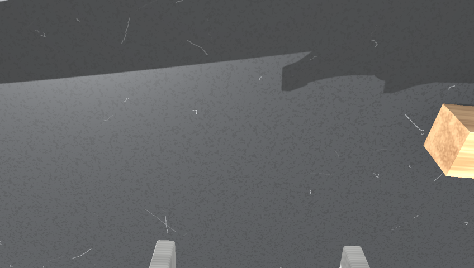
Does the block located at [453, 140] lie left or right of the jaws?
Right.
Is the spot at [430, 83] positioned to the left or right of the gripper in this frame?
Right.
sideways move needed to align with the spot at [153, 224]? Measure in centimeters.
8.1 cm left.
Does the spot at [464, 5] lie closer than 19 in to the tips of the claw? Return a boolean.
True
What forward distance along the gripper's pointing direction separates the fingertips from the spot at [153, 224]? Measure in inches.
6.6 in.
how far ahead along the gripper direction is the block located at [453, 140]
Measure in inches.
5.0 in.
